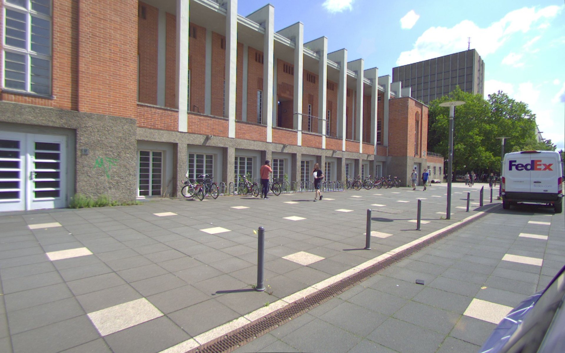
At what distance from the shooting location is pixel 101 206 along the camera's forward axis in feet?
32.6

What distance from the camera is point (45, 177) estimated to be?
9.22m

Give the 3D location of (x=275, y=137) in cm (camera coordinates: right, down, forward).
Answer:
(-23, -223, 1887)

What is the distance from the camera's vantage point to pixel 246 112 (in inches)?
805

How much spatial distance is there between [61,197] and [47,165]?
106 cm

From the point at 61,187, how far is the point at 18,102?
270 centimetres

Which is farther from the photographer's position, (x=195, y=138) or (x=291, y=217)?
(x=195, y=138)

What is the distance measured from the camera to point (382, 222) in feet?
28.8

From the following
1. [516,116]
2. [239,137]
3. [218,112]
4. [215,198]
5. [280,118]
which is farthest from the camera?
[516,116]

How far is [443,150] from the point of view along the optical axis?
55777mm

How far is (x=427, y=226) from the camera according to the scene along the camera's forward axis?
27.3 feet

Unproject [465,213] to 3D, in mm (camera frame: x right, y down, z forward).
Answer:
(7252, 1503, 11350)

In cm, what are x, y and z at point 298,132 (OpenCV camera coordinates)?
(139, -276, 2056)

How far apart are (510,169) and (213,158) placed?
14356 mm

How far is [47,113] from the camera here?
351 inches

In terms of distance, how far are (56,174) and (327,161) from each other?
18996mm

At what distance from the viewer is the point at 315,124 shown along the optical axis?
2608cm

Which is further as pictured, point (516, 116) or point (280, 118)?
point (516, 116)

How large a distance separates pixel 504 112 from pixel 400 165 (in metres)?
42.9

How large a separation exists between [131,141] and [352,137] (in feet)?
78.5

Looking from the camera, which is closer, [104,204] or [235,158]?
[104,204]

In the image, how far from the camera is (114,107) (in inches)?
405

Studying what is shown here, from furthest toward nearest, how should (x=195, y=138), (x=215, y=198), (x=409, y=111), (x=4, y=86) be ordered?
(x=409, y=111) > (x=195, y=138) > (x=215, y=198) > (x=4, y=86)
